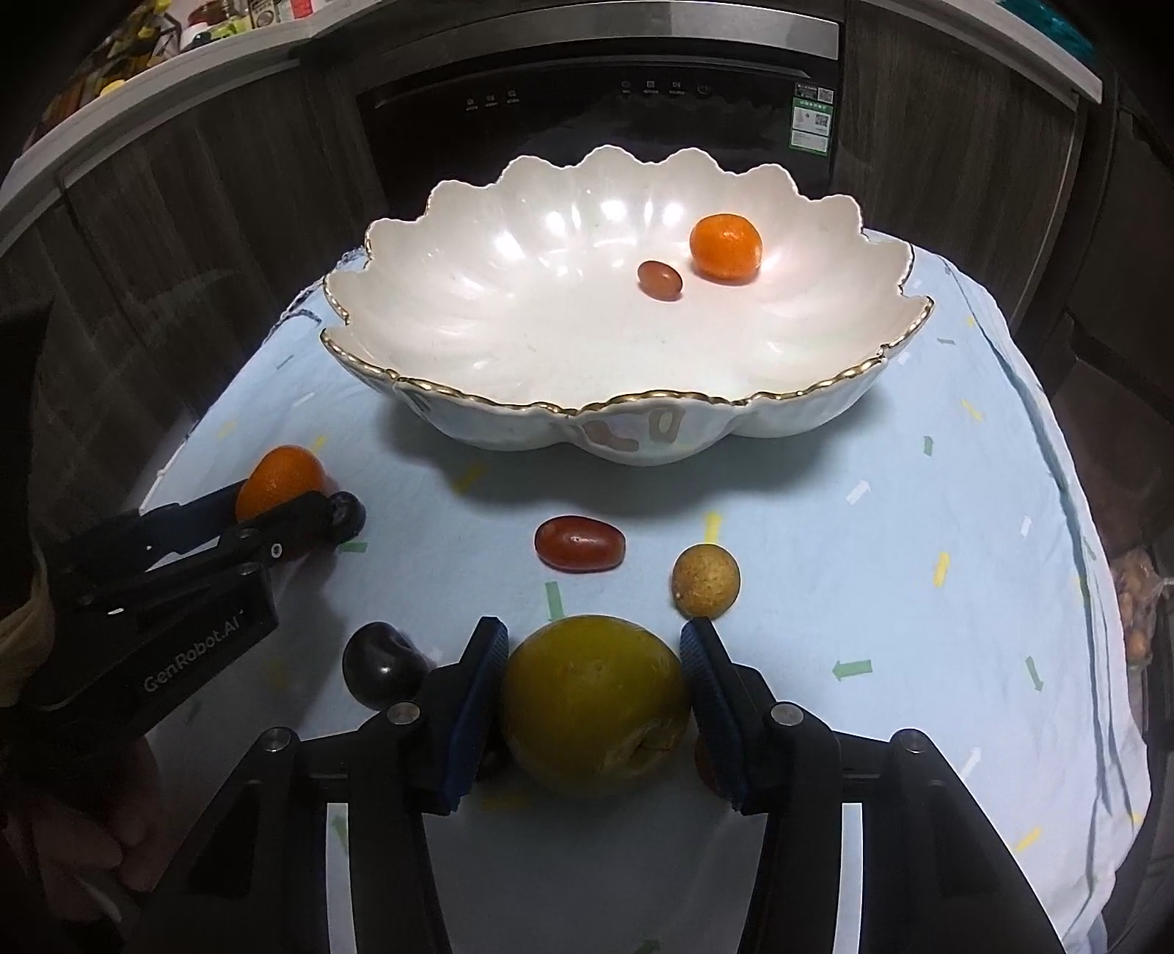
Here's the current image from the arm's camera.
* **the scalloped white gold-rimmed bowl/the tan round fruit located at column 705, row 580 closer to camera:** the tan round fruit
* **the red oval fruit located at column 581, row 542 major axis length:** 0.031 m
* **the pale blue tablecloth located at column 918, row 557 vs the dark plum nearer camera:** the dark plum
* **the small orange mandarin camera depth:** 0.217 m
